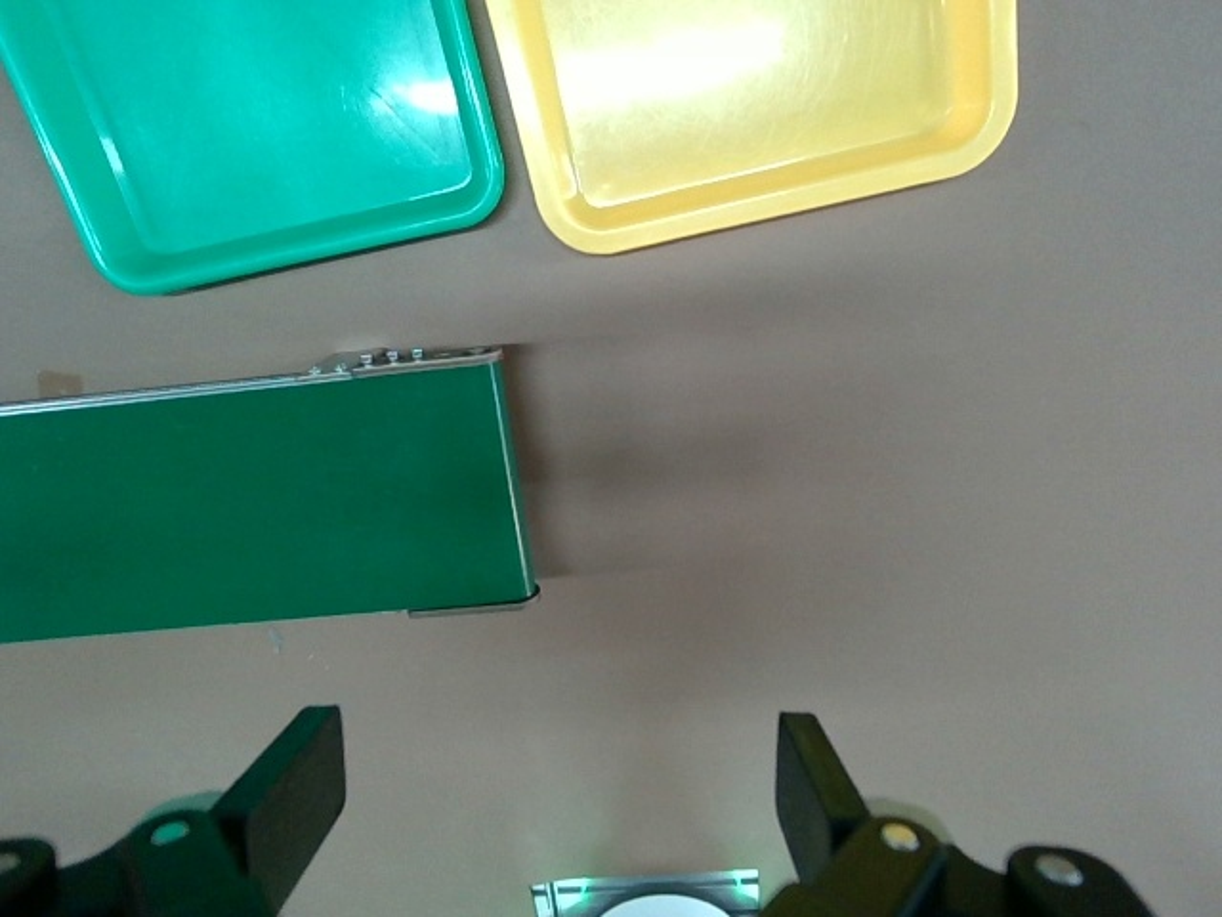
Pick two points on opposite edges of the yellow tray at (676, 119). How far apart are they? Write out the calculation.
True size ≈ 26.5 cm
Edges: (518, 127), (1007, 127)
Size in the image = 1007 − 518 = 489 px
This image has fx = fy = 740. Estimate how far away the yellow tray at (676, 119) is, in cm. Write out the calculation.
Distance = focal length × true size / size in the image = 740 × 26.5 / 489 = 40.1 cm
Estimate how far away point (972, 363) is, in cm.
47.0
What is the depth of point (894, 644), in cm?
54.7
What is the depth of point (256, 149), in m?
0.432
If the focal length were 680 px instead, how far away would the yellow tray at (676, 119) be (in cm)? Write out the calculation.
Distance = focal length × true size / size in the image = 680 × 26.5 / 489 = 36.9 cm
